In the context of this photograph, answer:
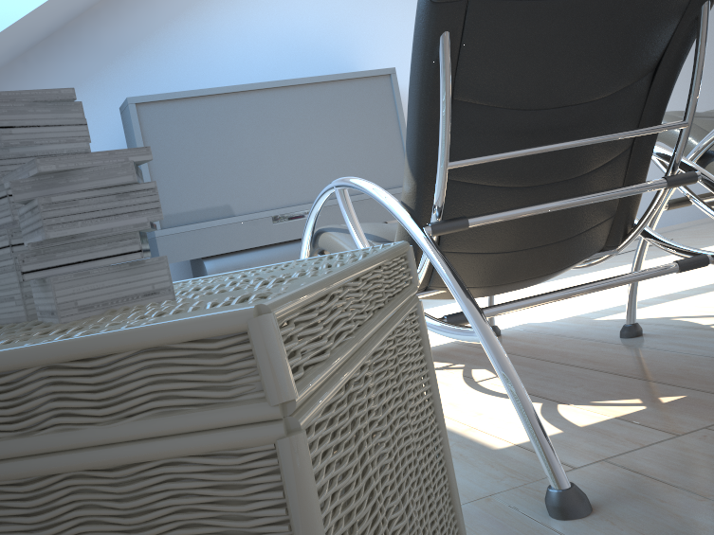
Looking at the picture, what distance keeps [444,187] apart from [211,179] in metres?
3.27

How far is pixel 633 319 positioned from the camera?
2.76 meters

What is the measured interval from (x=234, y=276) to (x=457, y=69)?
0.75 m

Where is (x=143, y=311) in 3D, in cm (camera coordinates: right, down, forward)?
(-21, 4, 84)

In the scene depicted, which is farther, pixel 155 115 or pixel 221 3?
pixel 221 3

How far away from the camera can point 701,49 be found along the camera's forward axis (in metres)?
1.87

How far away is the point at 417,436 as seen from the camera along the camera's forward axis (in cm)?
111

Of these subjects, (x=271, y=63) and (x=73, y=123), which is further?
(x=271, y=63)

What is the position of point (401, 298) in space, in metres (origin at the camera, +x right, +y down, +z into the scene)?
(0.06, 0.04, 1.13)

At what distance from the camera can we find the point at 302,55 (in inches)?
219

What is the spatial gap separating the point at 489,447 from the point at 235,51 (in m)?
4.13

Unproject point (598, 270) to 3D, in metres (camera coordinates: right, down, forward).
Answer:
(1.39, 0.02, 4.82)

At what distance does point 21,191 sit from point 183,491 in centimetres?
44

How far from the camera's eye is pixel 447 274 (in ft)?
5.52

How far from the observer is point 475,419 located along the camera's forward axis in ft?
6.99

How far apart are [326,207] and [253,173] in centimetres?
49

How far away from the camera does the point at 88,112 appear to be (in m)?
5.14

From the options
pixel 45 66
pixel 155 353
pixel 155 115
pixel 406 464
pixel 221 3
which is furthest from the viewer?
pixel 221 3

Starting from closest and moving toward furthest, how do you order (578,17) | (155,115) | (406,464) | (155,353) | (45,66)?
(155,353), (406,464), (578,17), (155,115), (45,66)

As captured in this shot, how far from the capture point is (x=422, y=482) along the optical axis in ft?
3.51

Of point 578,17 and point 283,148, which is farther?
point 283,148

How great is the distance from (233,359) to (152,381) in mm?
66

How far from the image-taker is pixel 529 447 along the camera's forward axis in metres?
1.82
